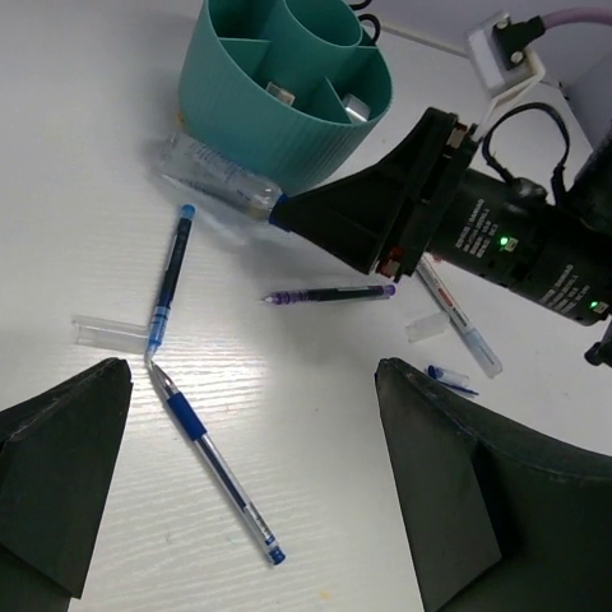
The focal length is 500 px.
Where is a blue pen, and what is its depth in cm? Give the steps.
Position in the image: (184, 413)
Edges: (150, 361), (280, 562)
Span in pixels = √((280 - 150)² + (562 - 361)²) = 239 px
Actual span ≈ 13.7 cm
Distance from the camera = focal length × actual span / span in pixels = 500 × 13.7 / 239 = 28.7 cm
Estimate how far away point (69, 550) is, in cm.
10.6
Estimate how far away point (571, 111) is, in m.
0.74
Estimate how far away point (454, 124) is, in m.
0.27
